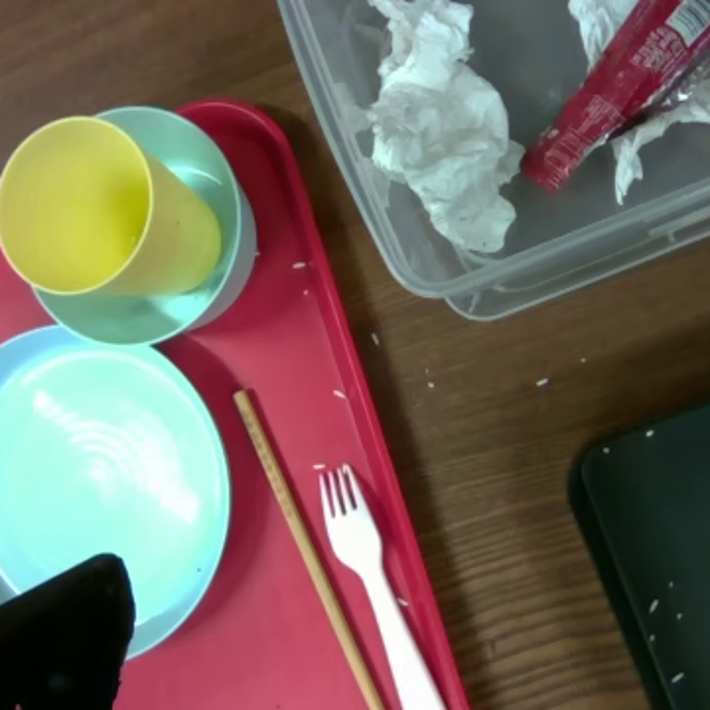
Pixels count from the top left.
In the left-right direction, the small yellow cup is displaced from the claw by 16.3 cm left.
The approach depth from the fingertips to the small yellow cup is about 23.7 cm.
